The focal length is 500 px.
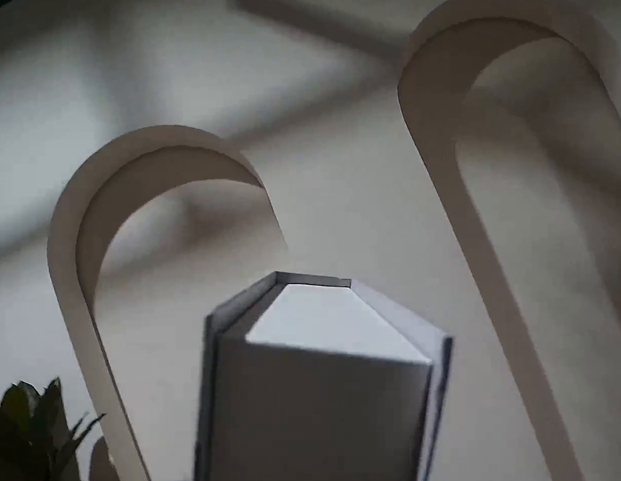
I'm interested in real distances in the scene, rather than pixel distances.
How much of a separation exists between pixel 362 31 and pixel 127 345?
1.368 meters

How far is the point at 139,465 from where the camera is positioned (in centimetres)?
161.2

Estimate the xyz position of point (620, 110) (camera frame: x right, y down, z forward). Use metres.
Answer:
(1.105, -0.491, 1.746)

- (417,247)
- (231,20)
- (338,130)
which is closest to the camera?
(417,247)

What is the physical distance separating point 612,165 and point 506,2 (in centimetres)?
68.5

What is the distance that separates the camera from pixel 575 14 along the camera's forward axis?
5.645ft

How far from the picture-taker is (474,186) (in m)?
1.768

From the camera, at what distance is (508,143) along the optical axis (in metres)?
1.792

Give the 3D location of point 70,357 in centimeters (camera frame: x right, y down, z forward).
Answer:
(-80.6, 37.0, 156.4)

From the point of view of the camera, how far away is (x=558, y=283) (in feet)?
5.460

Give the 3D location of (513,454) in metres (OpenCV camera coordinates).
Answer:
(0.620, 0.628, 1.382)

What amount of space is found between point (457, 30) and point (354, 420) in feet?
6.774

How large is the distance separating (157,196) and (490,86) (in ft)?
4.188

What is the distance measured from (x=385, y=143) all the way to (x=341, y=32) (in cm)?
42.0

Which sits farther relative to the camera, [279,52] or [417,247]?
[279,52]

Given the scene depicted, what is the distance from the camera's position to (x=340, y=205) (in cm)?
159.8

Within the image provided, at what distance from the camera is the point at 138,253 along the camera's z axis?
182.4cm

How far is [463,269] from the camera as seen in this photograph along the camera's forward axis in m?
1.518

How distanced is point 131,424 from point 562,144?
1852 millimetres

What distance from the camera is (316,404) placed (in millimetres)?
82

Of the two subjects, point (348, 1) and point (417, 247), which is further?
point (348, 1)

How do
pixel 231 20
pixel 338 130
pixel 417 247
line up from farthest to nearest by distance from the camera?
1. pixel 231 20
2. pixel 338 130
3. pixel 417 247

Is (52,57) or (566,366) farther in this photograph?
(52,57)
